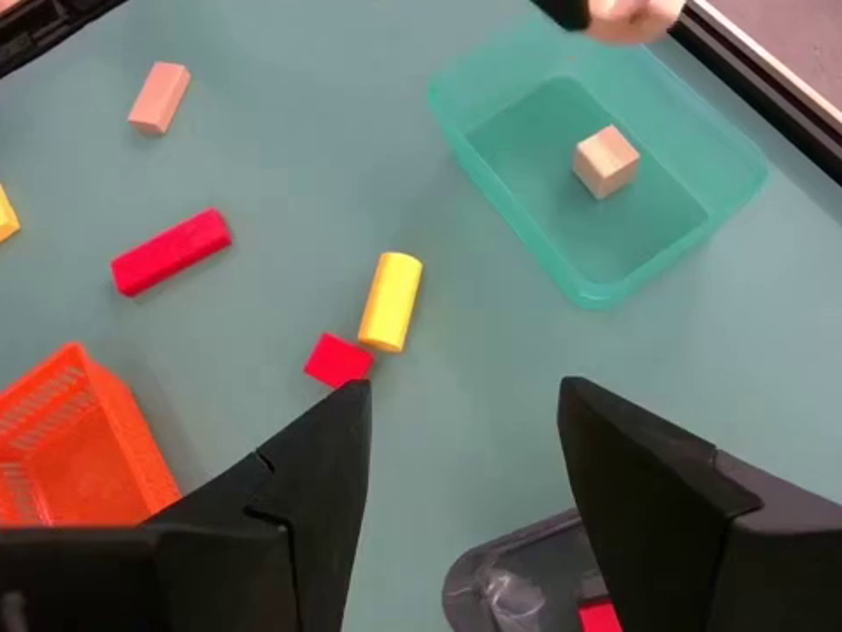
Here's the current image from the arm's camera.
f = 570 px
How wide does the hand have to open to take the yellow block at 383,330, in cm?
~2.9 cm
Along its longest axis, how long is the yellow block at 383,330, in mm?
~64 mm
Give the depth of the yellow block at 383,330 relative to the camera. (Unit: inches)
~14.3 in
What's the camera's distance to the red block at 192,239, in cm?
~42.8 cm
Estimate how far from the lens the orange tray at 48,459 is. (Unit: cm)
~40.2 cm
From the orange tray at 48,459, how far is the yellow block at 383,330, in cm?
~26.0 cm
